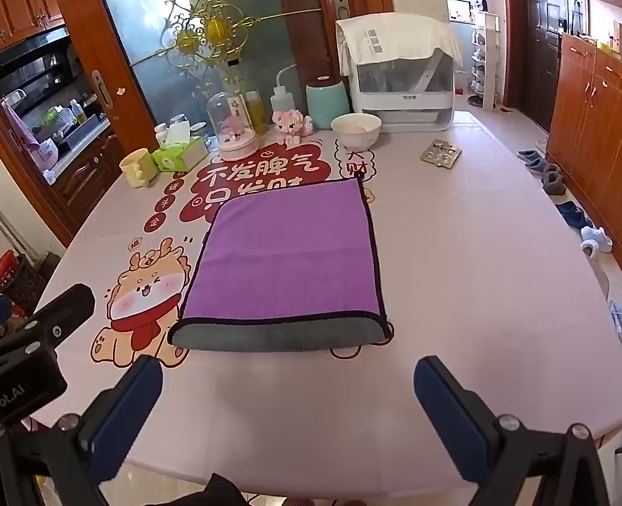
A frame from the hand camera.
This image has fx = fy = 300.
far object the spot at pixel (307, 218) vs the spot at pixel (199, 342): spot at pixel (307, 218)
range to the spot at pixel (233, 415) (millimeters): 316
the spot at pixel (254, 84) distance to camera (millimeters): 787
more distant: the spot at pixel (54, 293) or the spot at pixel (161, 49): spot at pixel (161, 49)
